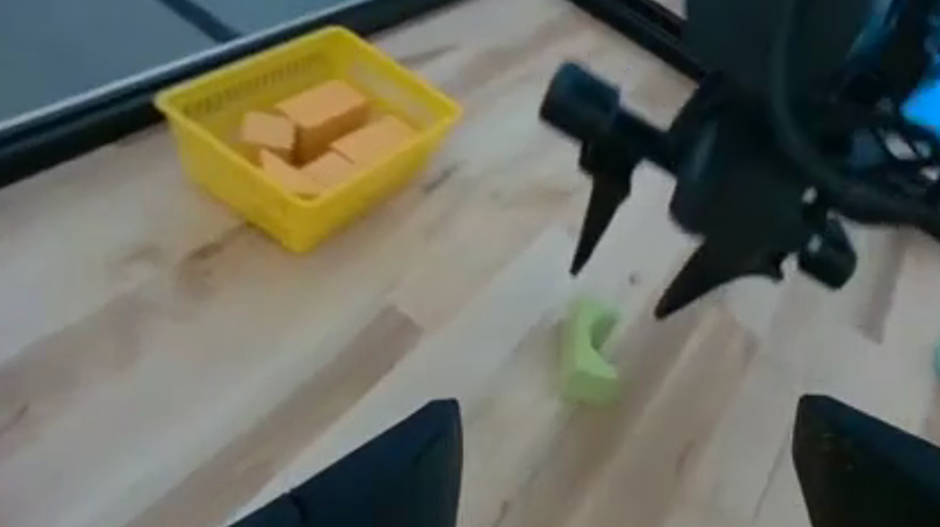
In this picture, the orange cube seen at [323, 107] is left of the gripper or right? -> Left.
would 7 in of forward travel leave the gripper short of the orange cube seen at [323, 107]
Answer yes or no. -> Yes.
Which one, up or down in the camera frame, makes the tool point straight at the orange cube seen at [323, 107]? -> Up.
Does the light green block seen at [586, 373] lie closer than 5.4 in to the tips of the claw? Answer yes or no. -> No.
